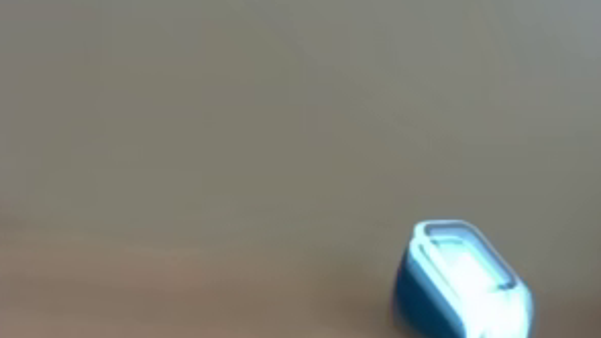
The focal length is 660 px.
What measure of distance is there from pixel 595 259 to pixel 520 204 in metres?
0.144

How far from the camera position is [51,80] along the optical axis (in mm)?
582

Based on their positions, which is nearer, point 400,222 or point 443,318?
point 443,318

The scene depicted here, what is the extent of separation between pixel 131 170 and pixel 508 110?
0.389 m

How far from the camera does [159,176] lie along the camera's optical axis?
633 mm

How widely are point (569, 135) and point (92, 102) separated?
1.639ft

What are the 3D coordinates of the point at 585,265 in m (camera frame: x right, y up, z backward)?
(0.349, -0.118, -0.790)

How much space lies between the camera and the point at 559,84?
0.696 metres

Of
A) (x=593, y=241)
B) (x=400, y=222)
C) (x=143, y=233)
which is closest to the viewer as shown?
(x=143, y=233)

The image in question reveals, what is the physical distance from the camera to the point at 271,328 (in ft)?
1.901

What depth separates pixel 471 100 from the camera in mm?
680

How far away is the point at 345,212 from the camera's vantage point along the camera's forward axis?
0.690 meters

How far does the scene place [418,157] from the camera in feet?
2.259

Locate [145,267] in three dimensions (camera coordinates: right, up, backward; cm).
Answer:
(-14.7, -9.4, -63.9)

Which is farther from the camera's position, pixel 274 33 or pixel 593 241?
pixel 593 241

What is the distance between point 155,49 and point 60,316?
0.239 meters

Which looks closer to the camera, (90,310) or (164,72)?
(90,310)

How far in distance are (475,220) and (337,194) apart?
6.64 inches

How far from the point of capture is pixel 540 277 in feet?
2.561

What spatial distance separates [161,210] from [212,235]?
2.22 inches

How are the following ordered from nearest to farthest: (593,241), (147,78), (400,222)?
(147,78) < (400,222) < (593,241)

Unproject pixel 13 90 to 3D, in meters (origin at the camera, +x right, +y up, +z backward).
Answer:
(-0.245, 0.067, -0.577)

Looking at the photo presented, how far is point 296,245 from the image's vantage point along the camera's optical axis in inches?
27.14
